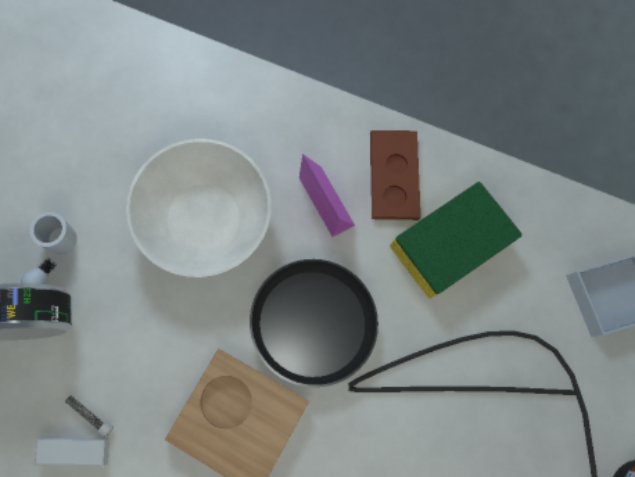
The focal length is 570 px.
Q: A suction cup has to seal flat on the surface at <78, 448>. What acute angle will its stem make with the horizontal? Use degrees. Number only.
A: 88
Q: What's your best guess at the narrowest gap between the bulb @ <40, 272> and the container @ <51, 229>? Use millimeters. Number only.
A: 6
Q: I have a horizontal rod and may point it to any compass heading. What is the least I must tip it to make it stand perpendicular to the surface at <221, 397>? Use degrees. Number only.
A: 90
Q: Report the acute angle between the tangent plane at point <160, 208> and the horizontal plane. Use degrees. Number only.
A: 40
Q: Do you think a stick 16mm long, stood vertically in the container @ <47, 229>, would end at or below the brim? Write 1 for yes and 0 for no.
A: 1
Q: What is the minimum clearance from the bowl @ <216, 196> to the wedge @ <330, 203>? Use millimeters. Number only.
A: 36
